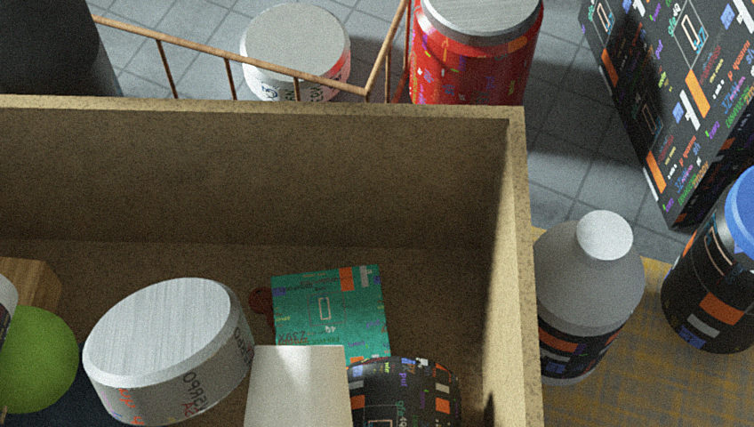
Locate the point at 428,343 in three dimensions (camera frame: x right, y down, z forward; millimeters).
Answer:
(35, 89, 624)

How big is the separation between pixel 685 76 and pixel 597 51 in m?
0.145

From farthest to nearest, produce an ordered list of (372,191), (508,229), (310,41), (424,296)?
1. (310,41)
2. (424,296)
3. (372,191)
4. (508,229)

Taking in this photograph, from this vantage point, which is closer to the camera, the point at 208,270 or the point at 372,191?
the point at 372,191

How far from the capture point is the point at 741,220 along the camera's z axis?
51.3cm

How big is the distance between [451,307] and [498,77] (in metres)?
0.163

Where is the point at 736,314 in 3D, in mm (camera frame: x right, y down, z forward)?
(221, 62, 563)

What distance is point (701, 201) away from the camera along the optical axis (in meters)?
0.638

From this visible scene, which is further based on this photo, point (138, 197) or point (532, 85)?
point (532, 85)

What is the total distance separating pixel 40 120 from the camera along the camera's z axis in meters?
0.524

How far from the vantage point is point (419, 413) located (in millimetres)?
522

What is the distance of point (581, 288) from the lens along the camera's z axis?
20.01 inches

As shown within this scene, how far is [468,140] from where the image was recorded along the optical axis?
53.1 cm

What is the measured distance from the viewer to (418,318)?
633mm

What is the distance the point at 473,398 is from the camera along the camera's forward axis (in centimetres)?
60.6

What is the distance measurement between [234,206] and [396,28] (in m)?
0.164

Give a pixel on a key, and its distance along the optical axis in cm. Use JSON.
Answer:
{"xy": [263, 304], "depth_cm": 63.3}

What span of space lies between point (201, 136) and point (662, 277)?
33.9cm
